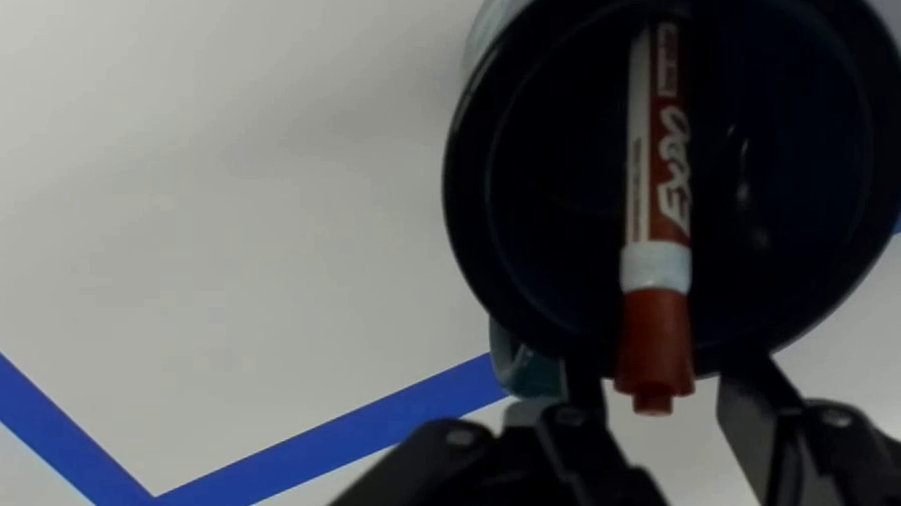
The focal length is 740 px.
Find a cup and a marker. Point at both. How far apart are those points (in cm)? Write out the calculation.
Cup: pixel (891, 136), depth ≈ 16.2 cm
Marker: pixel (659, 176), depth ≈ 18.4 cm
Difference across the image ≈ 4.7 cm
Depth difference = 18.4 − 16.2 = 2.2 cm
Distance = √(difference across the image² + depth difference²) = √(4.7² + 2.2²) = 5.2 cm
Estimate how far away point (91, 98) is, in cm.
23.1
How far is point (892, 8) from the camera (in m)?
0.24
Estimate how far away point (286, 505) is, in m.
0.33
